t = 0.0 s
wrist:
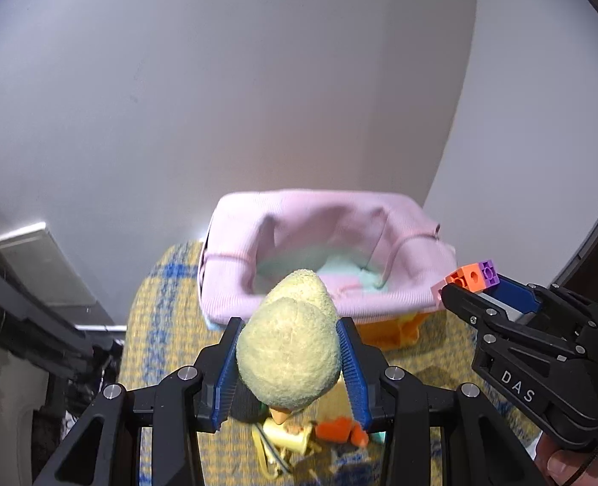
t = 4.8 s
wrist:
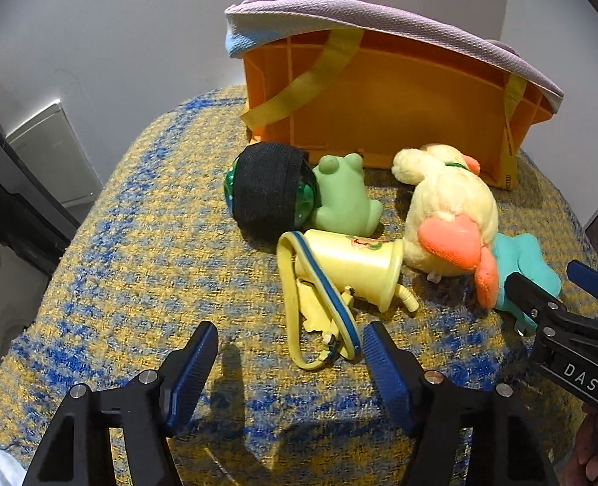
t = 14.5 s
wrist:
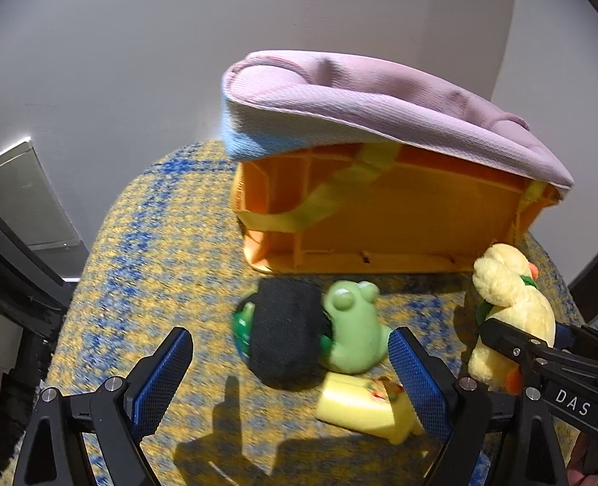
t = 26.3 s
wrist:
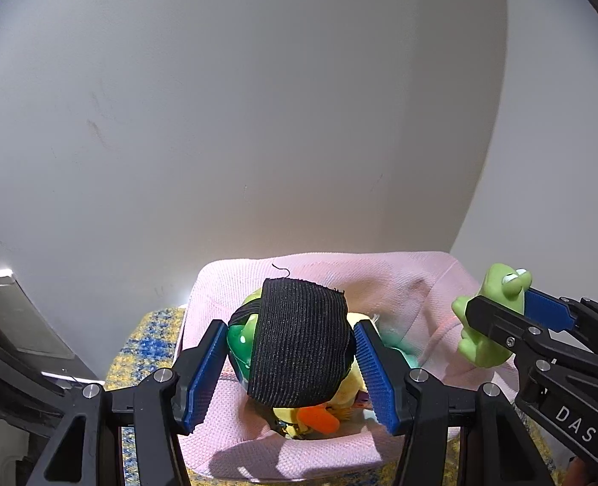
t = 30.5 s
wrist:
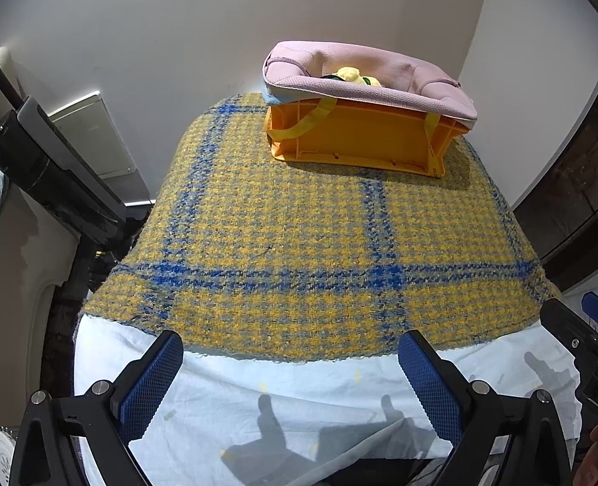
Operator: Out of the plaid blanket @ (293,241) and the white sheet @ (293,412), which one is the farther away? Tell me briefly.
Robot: the plaid blanket
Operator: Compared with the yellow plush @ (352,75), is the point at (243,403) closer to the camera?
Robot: yes
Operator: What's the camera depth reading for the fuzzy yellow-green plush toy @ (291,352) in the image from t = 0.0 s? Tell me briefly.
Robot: Depth: 0.082 meters.
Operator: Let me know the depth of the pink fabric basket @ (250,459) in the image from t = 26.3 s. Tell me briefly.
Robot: Roughly 0.120 meters.
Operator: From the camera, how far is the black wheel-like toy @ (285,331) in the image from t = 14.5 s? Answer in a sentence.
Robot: I'd say 0.132 meters.
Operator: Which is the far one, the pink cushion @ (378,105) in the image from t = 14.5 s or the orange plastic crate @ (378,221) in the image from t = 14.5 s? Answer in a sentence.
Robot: The orange plastic crate is deeper.
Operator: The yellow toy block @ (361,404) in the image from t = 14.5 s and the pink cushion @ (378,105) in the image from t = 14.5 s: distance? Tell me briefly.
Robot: About 0.157 meters apart.
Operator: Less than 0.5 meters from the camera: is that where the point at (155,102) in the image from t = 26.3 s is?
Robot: yes
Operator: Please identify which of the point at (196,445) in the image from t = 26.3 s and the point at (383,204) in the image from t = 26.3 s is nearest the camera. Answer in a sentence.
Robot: I'd say the point at (196,445) in the image from t = 26.3 s.
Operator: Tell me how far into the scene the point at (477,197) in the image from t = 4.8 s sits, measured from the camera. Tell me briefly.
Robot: Somewhere near 0.124 meters.
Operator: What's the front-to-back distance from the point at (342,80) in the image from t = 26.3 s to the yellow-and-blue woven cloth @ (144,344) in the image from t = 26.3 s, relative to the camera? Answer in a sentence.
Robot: It's 0.062 meters farther away.
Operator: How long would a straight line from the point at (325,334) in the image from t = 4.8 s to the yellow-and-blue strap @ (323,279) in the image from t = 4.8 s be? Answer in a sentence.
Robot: I get 0.030 meters.
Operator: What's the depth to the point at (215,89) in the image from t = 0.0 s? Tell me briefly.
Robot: Roughly 0.345 meters from the viewpoint.
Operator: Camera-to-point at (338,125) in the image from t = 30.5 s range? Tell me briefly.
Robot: Approximately 0.348 meters.
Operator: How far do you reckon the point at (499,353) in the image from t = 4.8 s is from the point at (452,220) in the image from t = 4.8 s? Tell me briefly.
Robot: Estimated: 0.101 meters.
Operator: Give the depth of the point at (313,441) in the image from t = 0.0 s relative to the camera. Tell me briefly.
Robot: Maybe 0.259 meters.
